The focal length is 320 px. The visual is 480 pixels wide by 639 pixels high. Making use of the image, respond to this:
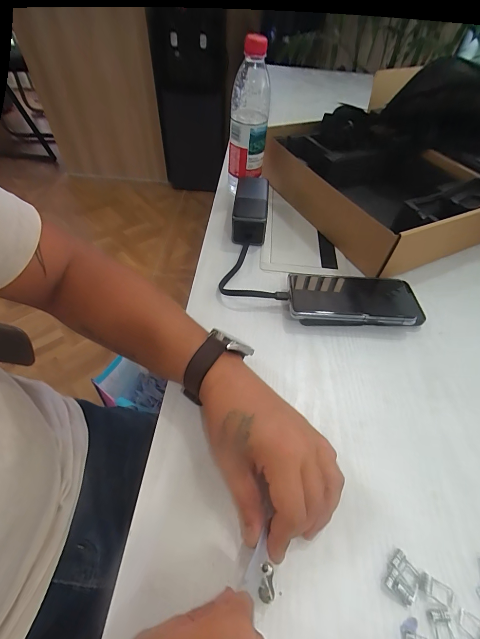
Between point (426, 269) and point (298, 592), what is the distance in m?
0.456

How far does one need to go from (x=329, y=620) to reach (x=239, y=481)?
0.116 metres

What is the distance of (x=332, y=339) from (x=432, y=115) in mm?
502

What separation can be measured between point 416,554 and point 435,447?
0.331 ft

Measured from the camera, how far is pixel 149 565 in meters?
0.249

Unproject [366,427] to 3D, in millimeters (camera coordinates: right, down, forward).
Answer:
(131, 112, 326)

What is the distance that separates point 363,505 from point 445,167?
525 millimetres

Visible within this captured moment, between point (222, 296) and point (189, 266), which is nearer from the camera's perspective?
point (222, 296)

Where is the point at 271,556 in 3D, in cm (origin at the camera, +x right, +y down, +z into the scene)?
(2.4, 18.1, 24.0)

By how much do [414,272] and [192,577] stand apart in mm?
472

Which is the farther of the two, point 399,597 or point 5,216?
point 5,216

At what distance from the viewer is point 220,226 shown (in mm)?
515

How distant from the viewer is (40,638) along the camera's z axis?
31.4 cm

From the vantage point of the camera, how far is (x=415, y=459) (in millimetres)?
309

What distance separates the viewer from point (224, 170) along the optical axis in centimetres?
56.1

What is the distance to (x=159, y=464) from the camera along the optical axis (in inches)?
11.68

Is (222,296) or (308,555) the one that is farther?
(222,296)

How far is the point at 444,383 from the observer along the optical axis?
366 mm

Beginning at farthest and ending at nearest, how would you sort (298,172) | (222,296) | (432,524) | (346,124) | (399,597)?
1. (346,124)
2. (298,172)
3. (222,296)
4. (432,524)
5. (399,597)

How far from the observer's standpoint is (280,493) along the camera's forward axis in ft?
0.766

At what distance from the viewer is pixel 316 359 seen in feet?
1.202

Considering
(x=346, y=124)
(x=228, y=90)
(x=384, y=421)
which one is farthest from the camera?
(x=228, y=90)

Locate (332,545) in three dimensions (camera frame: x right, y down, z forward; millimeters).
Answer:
(76, 186, 260)
